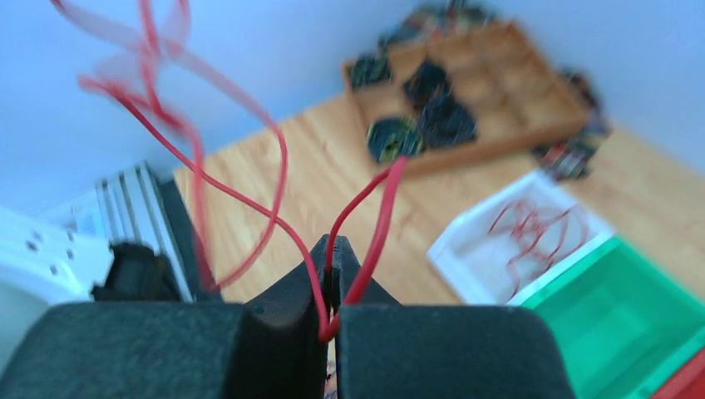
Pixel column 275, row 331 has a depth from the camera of 44 mm.
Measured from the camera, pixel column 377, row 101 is 657 mm away.
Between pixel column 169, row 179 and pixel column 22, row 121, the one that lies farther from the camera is pixel column 169, row 179.
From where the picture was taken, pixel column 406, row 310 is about 34 mm away.
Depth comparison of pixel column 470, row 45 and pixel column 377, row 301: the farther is pixel column 470, row 45.
